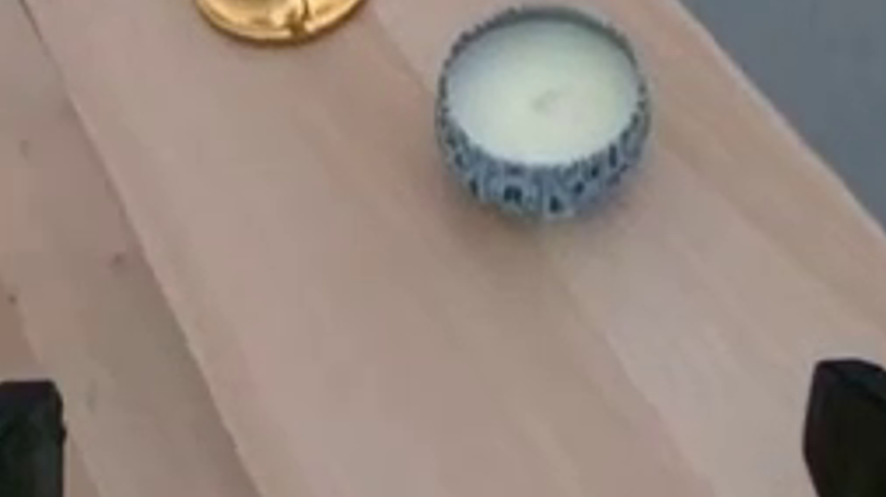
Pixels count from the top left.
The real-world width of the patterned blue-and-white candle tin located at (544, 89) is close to 0.06 meters.
